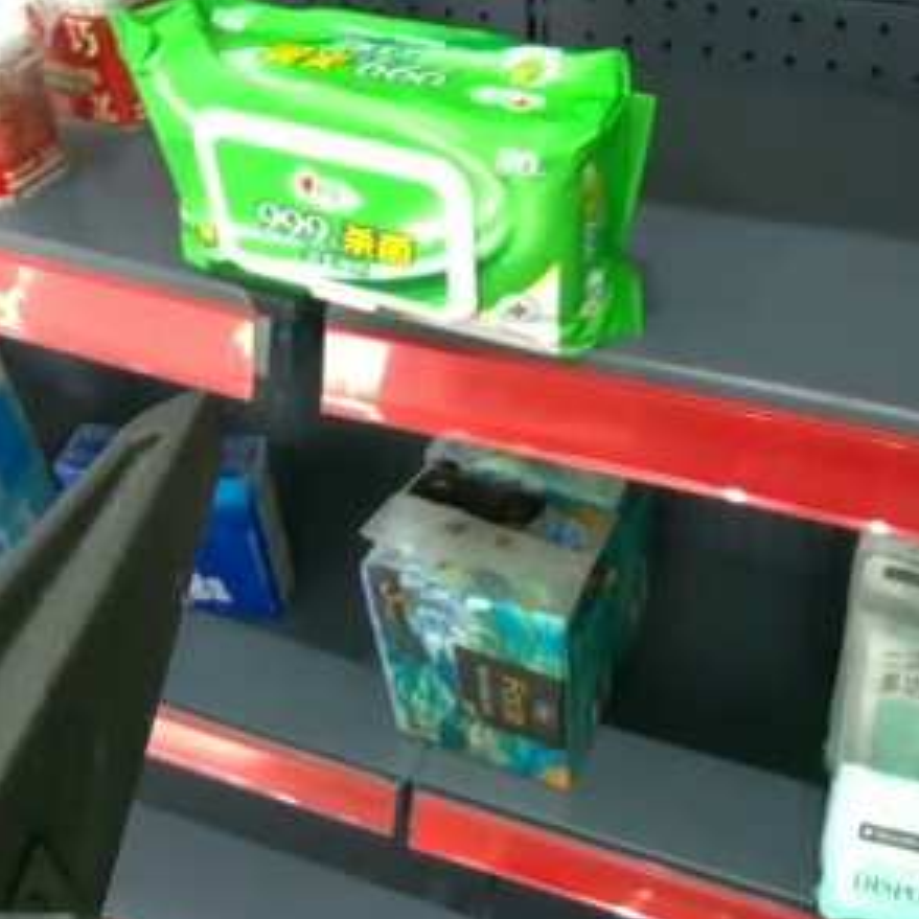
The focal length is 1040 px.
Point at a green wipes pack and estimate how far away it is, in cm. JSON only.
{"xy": [403, 158], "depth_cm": 36.2}
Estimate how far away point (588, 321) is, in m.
0.410
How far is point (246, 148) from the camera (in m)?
0.382
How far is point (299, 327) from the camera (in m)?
0.440
